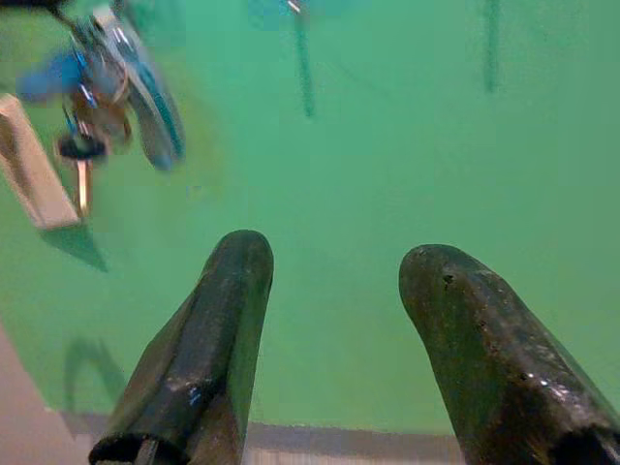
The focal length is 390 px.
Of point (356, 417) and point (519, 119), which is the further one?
point (356, 417)

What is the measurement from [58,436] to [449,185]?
469 mm

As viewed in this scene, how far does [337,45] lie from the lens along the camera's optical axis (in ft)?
0.667

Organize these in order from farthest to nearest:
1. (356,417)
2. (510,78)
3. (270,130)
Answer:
1. (356,417)
2. (270,130)
3. (510,78)

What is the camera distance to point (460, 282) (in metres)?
0.075

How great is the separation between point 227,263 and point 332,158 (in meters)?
0.158

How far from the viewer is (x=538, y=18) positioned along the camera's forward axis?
0.183m

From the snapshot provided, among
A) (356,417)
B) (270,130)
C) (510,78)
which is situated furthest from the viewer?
(356,417)

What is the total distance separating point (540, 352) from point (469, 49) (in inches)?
6.99

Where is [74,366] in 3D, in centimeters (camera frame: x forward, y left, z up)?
(34.5, 20.4, -12.2)

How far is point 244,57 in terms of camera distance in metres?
0.214

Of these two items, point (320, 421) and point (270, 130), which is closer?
point (270, 130)

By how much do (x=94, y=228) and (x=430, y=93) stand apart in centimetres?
23.6

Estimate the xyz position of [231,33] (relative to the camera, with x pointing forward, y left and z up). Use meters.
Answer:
(0.210, 0.040, 0.105)

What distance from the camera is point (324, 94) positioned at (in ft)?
0.704

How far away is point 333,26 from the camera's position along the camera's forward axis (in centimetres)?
20.0

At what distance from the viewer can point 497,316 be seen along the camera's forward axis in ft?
0.216

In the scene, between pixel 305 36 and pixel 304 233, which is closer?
pixel 305 36

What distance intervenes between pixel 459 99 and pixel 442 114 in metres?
0.011

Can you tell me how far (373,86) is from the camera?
20.8 centimetres

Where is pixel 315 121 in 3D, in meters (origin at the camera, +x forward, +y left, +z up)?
(0.221, -0.006, 0.061)

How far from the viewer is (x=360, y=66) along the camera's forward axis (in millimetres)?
205

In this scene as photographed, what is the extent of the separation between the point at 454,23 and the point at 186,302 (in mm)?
190
